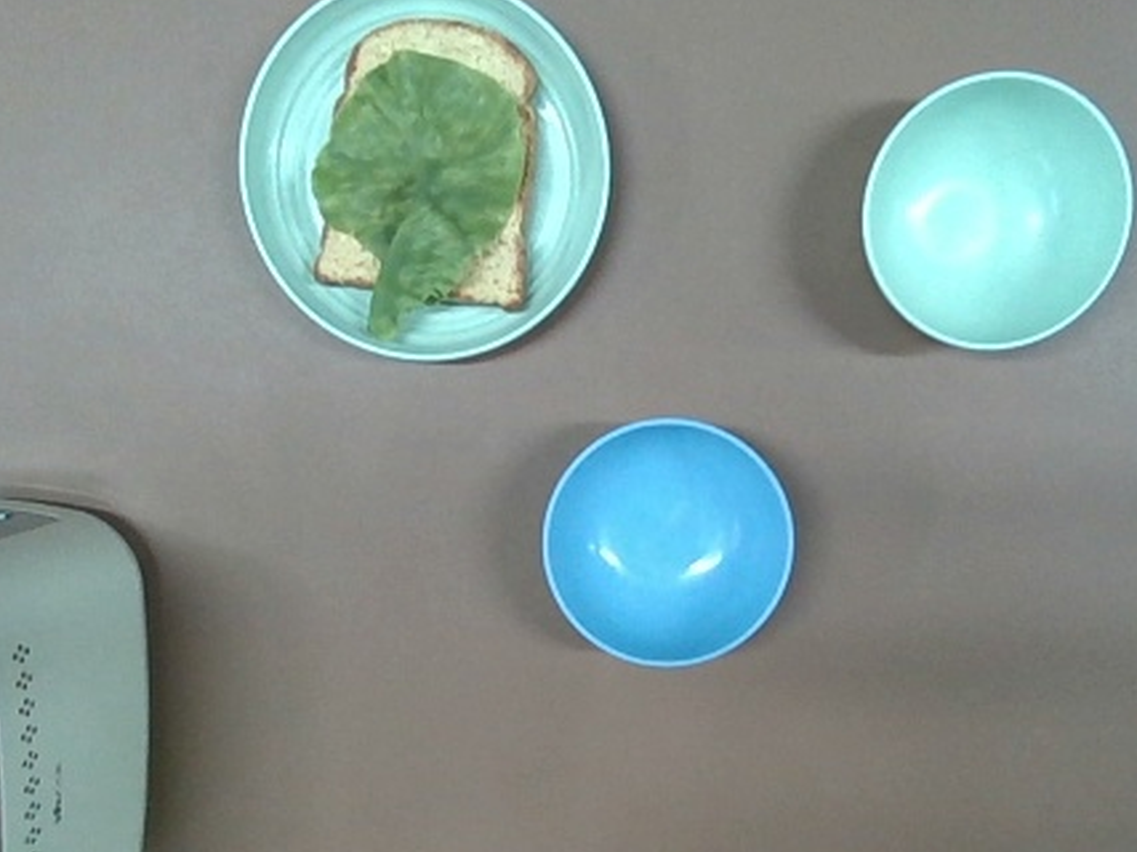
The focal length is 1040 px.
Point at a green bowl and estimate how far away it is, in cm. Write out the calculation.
Location: (997, 195)
Opposite edges: (905, 117), (1089, 301)
Span in the image = sqrt((1089 - 905)^2 + (301 - 117)^2) = 260 px
Real span ≈ 13.4 cm
Distance from the camera = focal length * real span / span in the image = 1040 * 13.4 / 260 = 53.6 cm
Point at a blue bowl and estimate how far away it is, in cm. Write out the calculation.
Location: (672, 515)
Opposite edges: (544, 543), (792, 543)
Span in the image = 792 - 544 = 248 px
Real span ≈ 13.4 cm
Distance from the camera = focal length * real span / span in the image = 1040 * 13.4 / 248 = 56.2 cm
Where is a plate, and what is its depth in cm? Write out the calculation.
Location: (299, 86)
Opposite edges: (240, 166), (608, 166)
Span in the image = 608 - 240 = 368 px
Real span ≈ 19.7 cm
Distance from the camera = focal length * real span / span in the image = 1040 * 19.7 / 368 = 55.7 cm
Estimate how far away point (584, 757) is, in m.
0.640
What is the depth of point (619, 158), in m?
0.569
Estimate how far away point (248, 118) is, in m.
0.547
